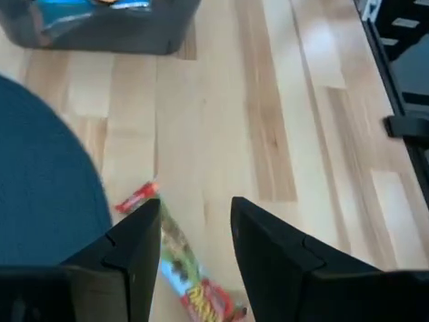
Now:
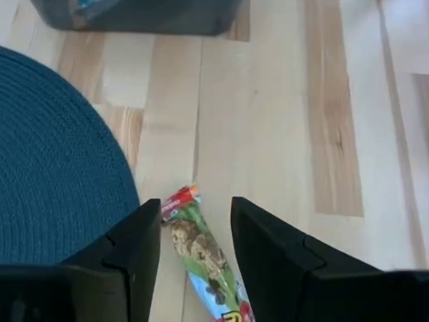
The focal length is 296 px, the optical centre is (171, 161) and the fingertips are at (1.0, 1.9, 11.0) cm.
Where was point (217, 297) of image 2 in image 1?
[181, 275]
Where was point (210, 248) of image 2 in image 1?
[173, 232]
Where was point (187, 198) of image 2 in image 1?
[150, 193]
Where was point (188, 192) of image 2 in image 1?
[150, 187]
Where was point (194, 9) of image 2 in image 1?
[147, 32]
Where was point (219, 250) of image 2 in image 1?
[181, 233]
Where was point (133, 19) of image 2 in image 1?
[94, 40]
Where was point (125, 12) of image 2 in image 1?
[87, 33]
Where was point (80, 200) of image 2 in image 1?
[52, 199]
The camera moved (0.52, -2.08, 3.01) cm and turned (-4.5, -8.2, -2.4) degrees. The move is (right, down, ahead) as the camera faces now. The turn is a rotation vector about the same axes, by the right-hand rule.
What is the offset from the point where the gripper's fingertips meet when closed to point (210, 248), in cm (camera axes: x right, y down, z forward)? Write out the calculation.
Same point in image 1: (173, 232)
Lens distortion: small
Without the rotation = (173, 232) rotated by (4.5, 8.2, 2.4) degrees = (213, 209)
Shift in y = 209 − 248 = -39 px
Pixels from centre = 209 − 161 = 48 px
Depth = (focal length × move down − pixels from centre × move ahead) ÷ shift = (296 × (-2.08) − 48 × 3.01) ÷ (-39) = (-615.68 − 144.48) ÷ (-39) = -760.16 ÷ (-39) = 19.5 cm
Right of the camera = (x − centre x) × depth ÷ focal length = (210 − 171) × 19.5 ÷ 296 = 2.6 cm
Down from the camera = (y − centre y) × depth ÷ focal length = (248 − 161) × 19.5 ÷ 296 = 5.7 cm
Offset = (right, down, depth) − fingertips = (2.6, 5.7, 19.5) − (1.0, 1.9, 11.0) = (1.6, 3.8, 8.5) cm
Between the fingers? no
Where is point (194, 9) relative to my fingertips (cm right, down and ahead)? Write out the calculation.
Same point in image 1: (147, 32)
Lens distortion: small
Without the rotation = (147, 32) rotated by (4.5, 8.2, 2.4) degrees = (195, 3)
Shift in y = 3 − 9 = -6 px, too small to triangulate
Estimated depth ≈ 24.9 cm
Right of the camera = (x − centre x) × depth ÷ focal length = (194 − 171) × 24.9 ÷ 296 = 1.9 cm
Down from the camera = (y − centre y) × depth ÷ focal length = (9 − 161) × 24.9 ÷ 296 = -12.8 cm
Offset = (right, down, depth) − fingertips = (1.9, -12.8, 24.9) − (1.0, 1.9, 11.0) = (0.9, -14.7, 13.9) cm
Between the fingers? no
